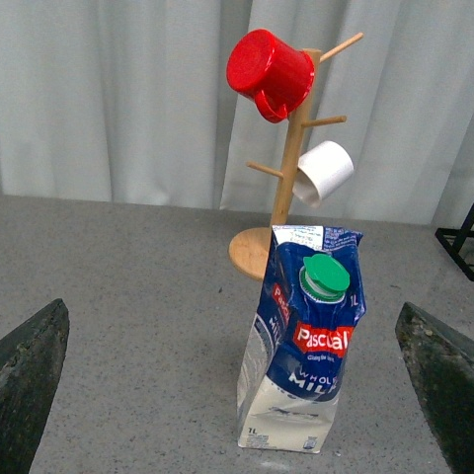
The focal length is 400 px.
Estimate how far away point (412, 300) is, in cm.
53.8
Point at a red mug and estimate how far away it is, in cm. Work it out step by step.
Location: (270, 70)
Edge pixels: (238, 41), (303, 100)
Apparent size = sqrt((303 - 238)^2 + (100 - 41)^2) = 88 px
True size ≈ 9.3 cm
Distance from the camera = focal length * true size / apparent size = 400 * 9.3 / 88 = 42.3 cm
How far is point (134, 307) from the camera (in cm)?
49.3
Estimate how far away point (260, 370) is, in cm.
32.3
